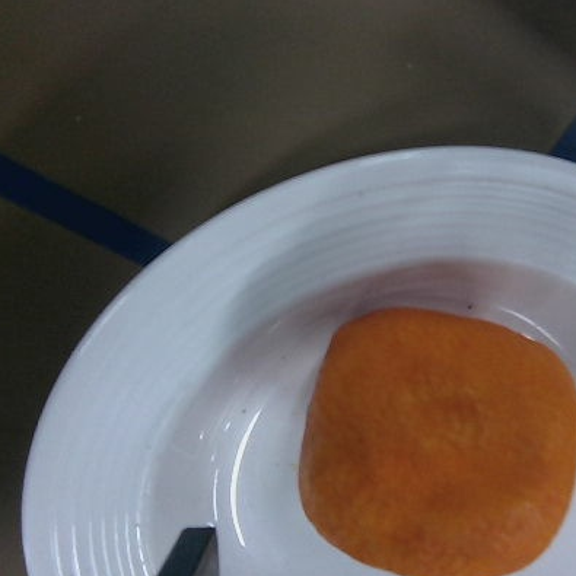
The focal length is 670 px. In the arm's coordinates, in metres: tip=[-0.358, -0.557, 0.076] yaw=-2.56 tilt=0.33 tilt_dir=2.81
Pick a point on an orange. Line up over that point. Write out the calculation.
Orange: pixel (444, 432)
Spot straight below the gripper: (400, 501)
Gap right in the picture ≈ 0.014 m
Gap up in the picture ≈ 0.016 m
Picture right, in the arm's axes = (cos(yaw), sin(yaw)) = (cos(-2.56), sin(-2.56)) = (-0.836, -0.549)
Picture up, in the arm's axes = (-sin(yaw), cos(yaw)) = (0.549, -0.836)
Move = gap right · picture right + gap up · picture up = 0.014 · (-0.836, -0.549) + 0.016 · (0.549, -0.836) = (-0.003, -0.021) m
Target = tip + move = (-0.358, -0.557) + (-0.003, -0.021) = (-0.361, -0.578) m
Distance to move = √((-0.003)² + (-0.021)²) = 0.021 m
Already lined up (within 0.02 m)? 0.021 ≥ 0.02, so no
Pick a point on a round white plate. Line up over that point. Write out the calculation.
Round white plate: pixel (172, 425)
Spot straight below the gripper: (400, 501)
Gap right in the picture ≈ -0.057 m
Gap up in the picture ≈ 0.013 m
Picture right, in the arm's axes = (cos(yaw), sin(yaw)) = (cos(-2.56), sin(-2.56)) = (-0.836, -0.549)
Picture up, in the arm's axes = (-sin(yaw), cos(yaw)) = (0.549, -0.836)
Move = gap right · picture right + gap up · picture up = -0.057 · (-0.836, -0.549) + 0.013 · (0.549, -0.836) = (0.055, 0.020) m
Target = tip + move = (-0.358, -0.557) + (0.055, 0.020) = (-0.303, -0.537) m
Distance to move = √(0.055² + 0.020²) = 0.059 m
Already lined up (within 0.02 m)? 0.059 ≥ 0.02, so no
